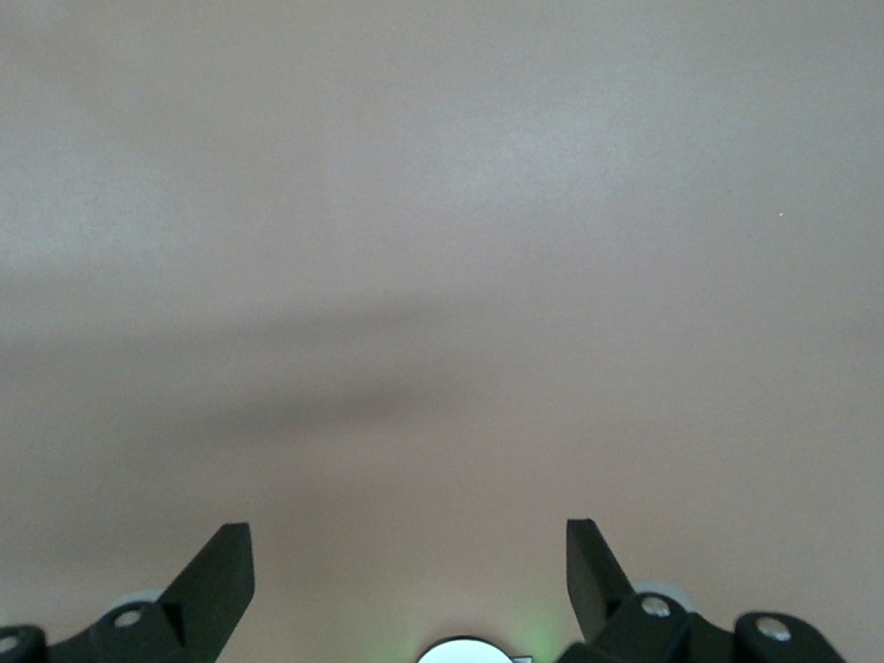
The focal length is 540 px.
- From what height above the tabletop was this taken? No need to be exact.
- 0.62 m
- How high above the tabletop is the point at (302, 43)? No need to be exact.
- 0.00 m
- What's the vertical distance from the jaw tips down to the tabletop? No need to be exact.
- 0.47 m
